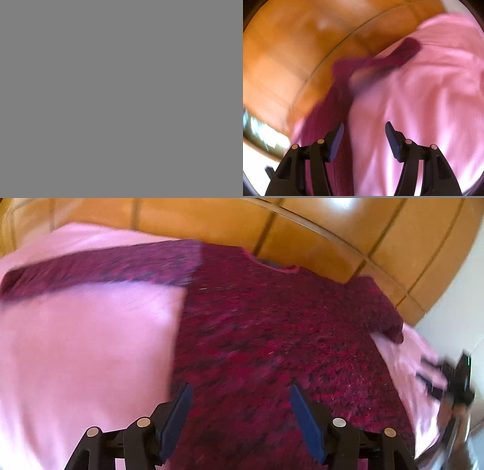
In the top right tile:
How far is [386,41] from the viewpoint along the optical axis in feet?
1.41

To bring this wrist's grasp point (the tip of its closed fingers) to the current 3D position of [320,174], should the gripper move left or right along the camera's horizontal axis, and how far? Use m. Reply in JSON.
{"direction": "left", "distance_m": 0.030}

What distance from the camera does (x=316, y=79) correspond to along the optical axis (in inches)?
21.35

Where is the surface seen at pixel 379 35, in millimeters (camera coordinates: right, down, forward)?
(85, -337, 399)

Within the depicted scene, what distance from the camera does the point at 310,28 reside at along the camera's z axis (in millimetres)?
293

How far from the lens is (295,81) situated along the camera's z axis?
0.51 m

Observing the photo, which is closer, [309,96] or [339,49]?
[339,49]

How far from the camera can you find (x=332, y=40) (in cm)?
37.9

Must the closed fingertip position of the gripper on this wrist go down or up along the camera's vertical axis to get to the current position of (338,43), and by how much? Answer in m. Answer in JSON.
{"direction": "up", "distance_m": 0.326}

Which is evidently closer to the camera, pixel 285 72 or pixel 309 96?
pixel 285 72

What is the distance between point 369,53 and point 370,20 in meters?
0.19

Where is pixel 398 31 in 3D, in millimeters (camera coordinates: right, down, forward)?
(195, -378, 383)

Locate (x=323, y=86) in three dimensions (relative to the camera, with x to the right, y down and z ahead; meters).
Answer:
(-0.274, -0.091, 0.600)

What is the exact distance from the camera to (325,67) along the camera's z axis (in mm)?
494

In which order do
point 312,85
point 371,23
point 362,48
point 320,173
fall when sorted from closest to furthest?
point 320,173 → point 371,23 → point 362,48 → point 312,85

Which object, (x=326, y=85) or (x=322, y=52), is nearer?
(x=322, y=52)

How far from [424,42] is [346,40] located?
36.2cm

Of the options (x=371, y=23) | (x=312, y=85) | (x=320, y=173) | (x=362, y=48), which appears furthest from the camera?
(x=312, y=85)

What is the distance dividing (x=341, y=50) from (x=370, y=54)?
0.16 metres

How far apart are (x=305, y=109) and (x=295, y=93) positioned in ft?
0.68

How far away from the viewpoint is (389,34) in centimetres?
39.5

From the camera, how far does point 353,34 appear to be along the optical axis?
379 mm

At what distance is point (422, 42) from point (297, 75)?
2.279 feet

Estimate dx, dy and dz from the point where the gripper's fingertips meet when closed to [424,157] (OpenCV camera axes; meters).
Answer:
(0.057, 0.017, -0.068)

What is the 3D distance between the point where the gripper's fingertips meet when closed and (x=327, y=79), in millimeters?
521

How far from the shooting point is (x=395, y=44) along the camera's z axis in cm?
39.0

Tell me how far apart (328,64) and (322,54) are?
0.07m
